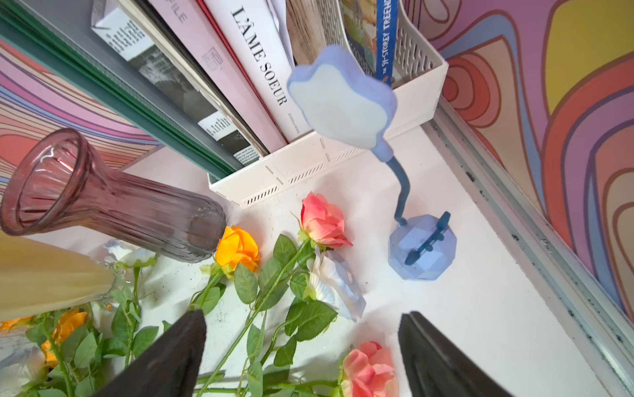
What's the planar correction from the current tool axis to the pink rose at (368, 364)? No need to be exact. Right by 61 millimeters, down by 149 millimeters.
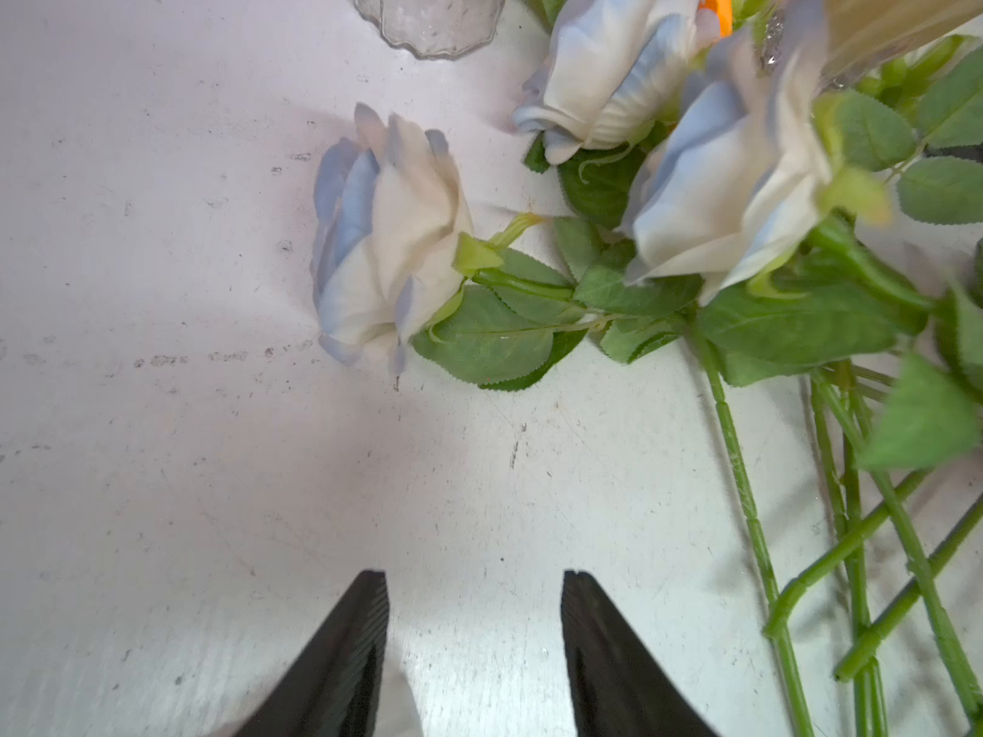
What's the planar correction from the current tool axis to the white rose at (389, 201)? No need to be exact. Left by 22 millimeters, up by 74 millimeters.
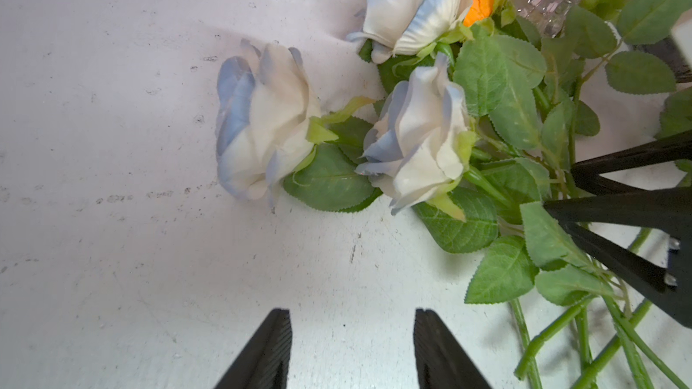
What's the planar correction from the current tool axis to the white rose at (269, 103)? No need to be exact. Left by 34 millimeters, up by 53 millimeters.
